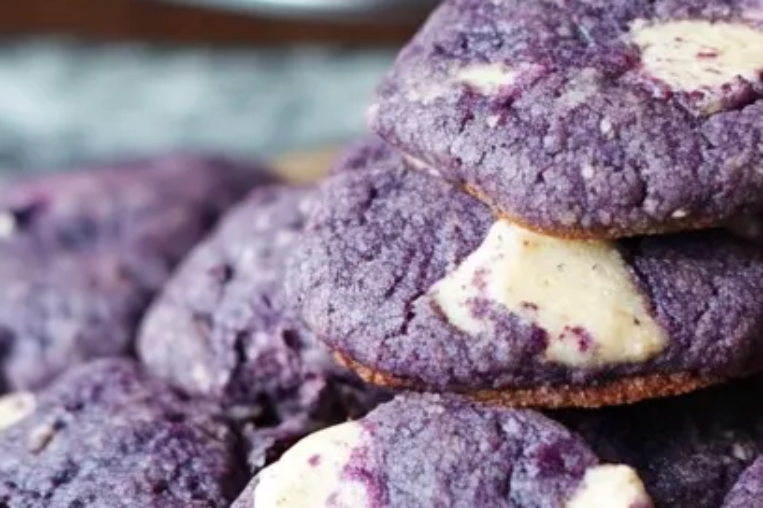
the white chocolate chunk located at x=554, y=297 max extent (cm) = 2.5
